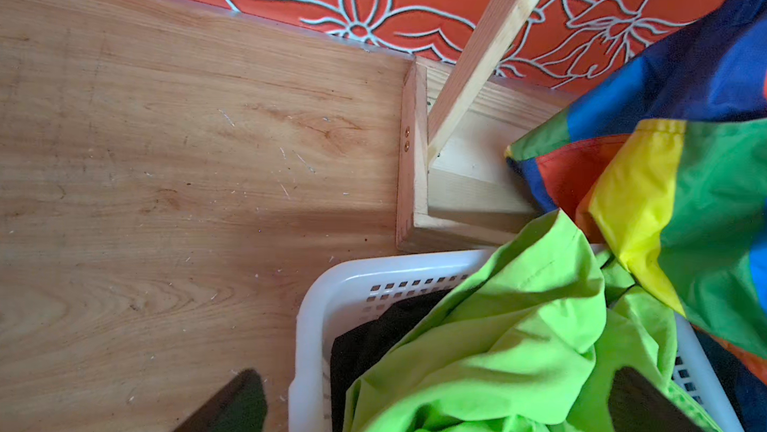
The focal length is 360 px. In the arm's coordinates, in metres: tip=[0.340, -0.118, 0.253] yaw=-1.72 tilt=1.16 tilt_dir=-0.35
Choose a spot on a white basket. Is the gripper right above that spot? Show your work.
White basket: pixel (359, 288)
Where the gripper would land: (333, 431)
Error right in the picture ≈ 0.006 m
Error up in the picture ≈ 0.076 m
Picture right, in the arm's axes = (cos(yaw), sin(yaw)) = (cos(-1.72), sin(-1.72)) = (-0.149, -0.989)
Picture up, in the arm's axes = (-sin(yaw), cos(yaw)) = (0.989, -0.149)
Move = error right × picture right + error up × picture up = 0.006 × (-0.149, -0.989) + 0.076 × (0.989, -0.149) = (0.074, -0.017) m
New position = tip + move = (0.340, -0.118) + (0.074, -0.017) = (0.414, -0.135) m
Length of the move = √(0.074² + (-0.017)²) = 0.076 m
Lined up (within 0.02 m)? 0.076 ≥ 0.02, so no
